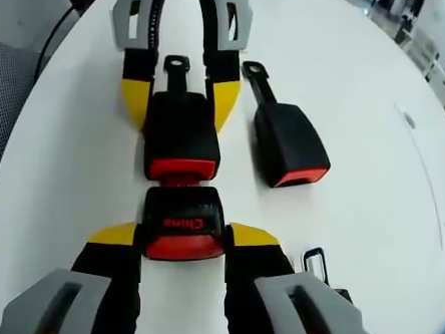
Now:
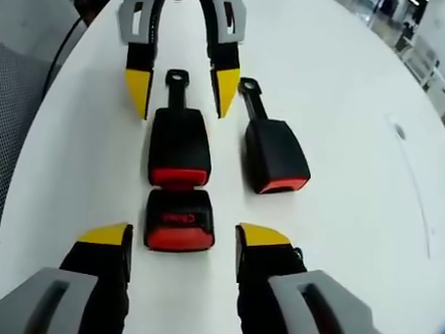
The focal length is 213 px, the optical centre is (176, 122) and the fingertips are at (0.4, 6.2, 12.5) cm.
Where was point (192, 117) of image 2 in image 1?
[195, 101]
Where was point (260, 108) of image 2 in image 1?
[268, 93]
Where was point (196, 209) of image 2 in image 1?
[203, 211]
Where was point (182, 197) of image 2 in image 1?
[185, 196]
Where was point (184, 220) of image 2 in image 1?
[191, 225]
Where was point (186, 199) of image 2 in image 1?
[192, 197]
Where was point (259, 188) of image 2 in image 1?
[273, 181]
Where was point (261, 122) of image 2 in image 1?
[271, 107]
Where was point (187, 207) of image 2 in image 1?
[192, 209]
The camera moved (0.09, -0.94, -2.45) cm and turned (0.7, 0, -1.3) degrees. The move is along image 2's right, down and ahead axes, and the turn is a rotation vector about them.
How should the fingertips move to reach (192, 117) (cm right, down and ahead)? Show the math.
Match in image 1: (195, 101)
Lens distortion: small
Without the rotation = (195, 101) rotated by (-0.7, 0, 1.3) degrees = (195, 104)
Parallax in y = 104 - 117 = -13 px
Pixels from centre = 104 - 122 = -18 px
Depth = (focal length * move down - pixels from centre * move ahead) / parallax = (213 * (-0.94) - (-18) * (-2.45)) / (-13) = (-200.22 - 44.1) / (-13) = -244.32 / (-13) = 18.8 cm
Right of the camera = (x - centre x) * depth / focal length = (192 - 176) * 18.8 / 213 = 1.4 cm
Down from the camera = (y - centre y) * depth / focal length = (117 - 122) * 18.8 / 213 = -0.4 cm
From the fingertips = (right, down, depth) - fingertips = (1.4, -0.4, 18.8) - (0.4, 6.2, 12.5) = (1.0, -6.6, 6.3) cm
Would closing now pinch that exact spot? no
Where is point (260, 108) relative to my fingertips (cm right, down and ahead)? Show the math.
Match in image 1: (268, 93)
Lens distortion: too large to triangulate
Estimated depth ≈ 23.1 cm
Right of the camera ≈ 9.5 cm
Down from the camera ≈ -1.6 cm
From the fingertips = (right, down, depth) - fingertips = (9.5, -1.6, 23.1) - (0.4, 6.2, 12.5) = (9.1, -7.8, 10.6) cm
Would closing now pinch that exact spot? no
